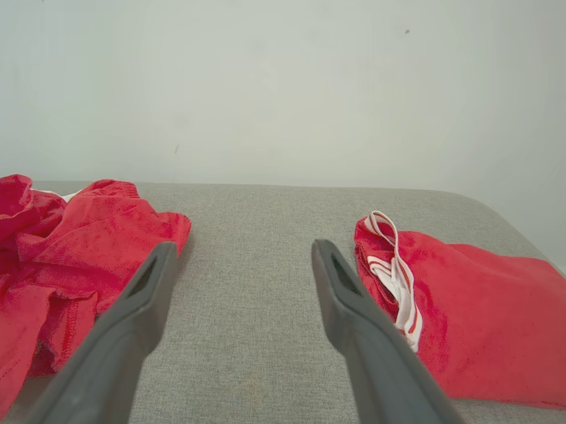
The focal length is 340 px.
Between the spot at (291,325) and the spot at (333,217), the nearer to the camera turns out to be the spot at (291,325).
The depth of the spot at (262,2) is 52.3 cm.
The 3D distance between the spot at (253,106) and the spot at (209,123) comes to 8.2 cm.
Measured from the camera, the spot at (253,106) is 59.1 cm away.
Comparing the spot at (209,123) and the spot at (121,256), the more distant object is the spot at (209,123).
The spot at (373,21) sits 53.7 cm from the camera.
